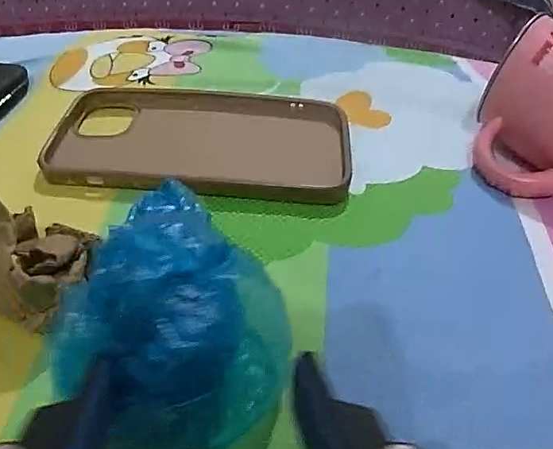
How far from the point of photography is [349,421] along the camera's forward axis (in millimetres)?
89

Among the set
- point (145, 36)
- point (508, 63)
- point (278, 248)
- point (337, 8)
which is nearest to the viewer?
point (278, 248)

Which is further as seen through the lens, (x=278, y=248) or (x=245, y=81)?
(x=245, y=81)

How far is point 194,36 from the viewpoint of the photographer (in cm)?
32.7

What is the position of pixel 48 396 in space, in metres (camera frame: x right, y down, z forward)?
(-0.072, 0.056, 0.138)

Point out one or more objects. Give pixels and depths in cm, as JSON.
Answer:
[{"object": "brown paper scrap", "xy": [16, 265], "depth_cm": 13.6}, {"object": "blue plastic wad", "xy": [170, 325], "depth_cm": 11.2}]

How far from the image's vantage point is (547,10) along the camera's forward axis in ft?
2.655

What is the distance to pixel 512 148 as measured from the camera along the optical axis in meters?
0.241

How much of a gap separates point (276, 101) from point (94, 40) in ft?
0.535

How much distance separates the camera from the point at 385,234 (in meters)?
0.205

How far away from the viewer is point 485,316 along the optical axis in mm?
175

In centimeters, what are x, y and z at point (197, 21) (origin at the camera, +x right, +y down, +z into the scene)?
(-15.5, -42.8, 95.8)

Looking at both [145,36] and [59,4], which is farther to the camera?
[59,4]

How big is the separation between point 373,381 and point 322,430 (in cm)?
7.0

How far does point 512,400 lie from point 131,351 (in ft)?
0.416

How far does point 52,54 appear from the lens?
0.311 m

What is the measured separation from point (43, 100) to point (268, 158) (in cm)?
15.6

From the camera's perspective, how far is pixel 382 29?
91.0 cm
